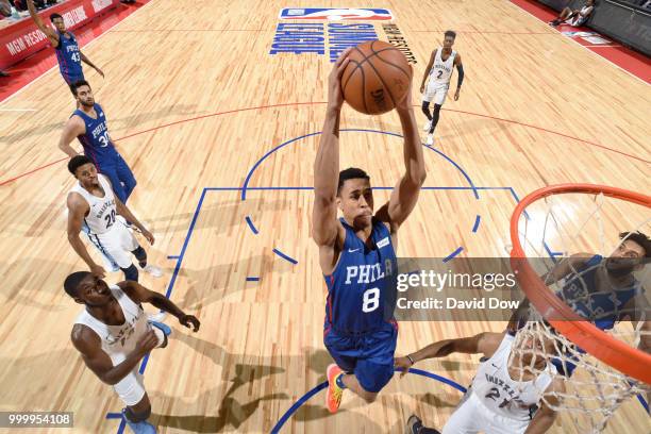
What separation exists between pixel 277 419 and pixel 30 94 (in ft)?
32.1

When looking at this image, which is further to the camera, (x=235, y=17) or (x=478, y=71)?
(x=235, y=17)

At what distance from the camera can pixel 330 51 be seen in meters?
10.9

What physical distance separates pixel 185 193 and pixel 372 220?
4.07 m

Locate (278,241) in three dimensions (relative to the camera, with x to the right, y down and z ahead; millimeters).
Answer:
(-622, 328, 4934)

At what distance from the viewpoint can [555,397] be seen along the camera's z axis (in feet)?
7.37

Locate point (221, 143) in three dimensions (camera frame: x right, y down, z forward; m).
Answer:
(-1.93, -1.38, 6.99)

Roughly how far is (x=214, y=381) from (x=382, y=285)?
2.00 meters

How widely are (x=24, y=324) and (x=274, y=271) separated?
268cm

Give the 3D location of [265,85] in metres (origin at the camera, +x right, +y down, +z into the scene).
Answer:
(-1.48, -3.23, 9.23)

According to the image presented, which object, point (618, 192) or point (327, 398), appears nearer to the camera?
point (618, 192)

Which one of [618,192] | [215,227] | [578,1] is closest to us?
[618,192]

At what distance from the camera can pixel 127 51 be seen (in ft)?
36.4

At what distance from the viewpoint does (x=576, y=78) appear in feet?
31.6

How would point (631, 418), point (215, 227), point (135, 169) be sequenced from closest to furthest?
point (631, 418) → point (215, 227) → point (135, 169)

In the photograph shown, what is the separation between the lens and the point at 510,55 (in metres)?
11.0

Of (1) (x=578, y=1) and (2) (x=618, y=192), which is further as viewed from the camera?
(1) (x=578, y=1)

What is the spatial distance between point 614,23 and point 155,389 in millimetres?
15637

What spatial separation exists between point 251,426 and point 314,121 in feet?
19.2

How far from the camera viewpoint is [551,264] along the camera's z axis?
3725mm

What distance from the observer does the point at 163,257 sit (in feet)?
15.4

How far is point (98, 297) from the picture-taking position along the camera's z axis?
2.44 metres

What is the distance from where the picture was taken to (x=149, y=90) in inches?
352
